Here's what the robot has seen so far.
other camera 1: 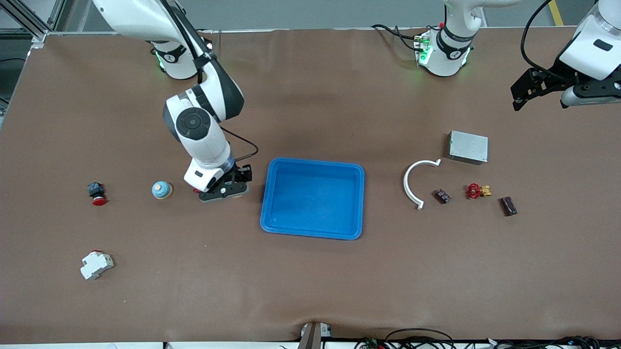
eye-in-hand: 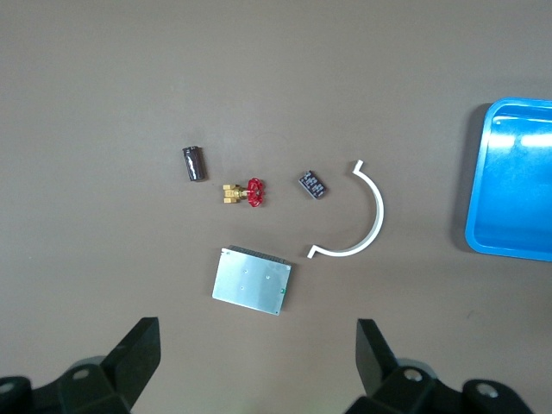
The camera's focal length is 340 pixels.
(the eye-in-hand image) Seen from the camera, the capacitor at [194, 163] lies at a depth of six hundred eleven millimetres.
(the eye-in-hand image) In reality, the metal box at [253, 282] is one hundred thirty millimetres wide.
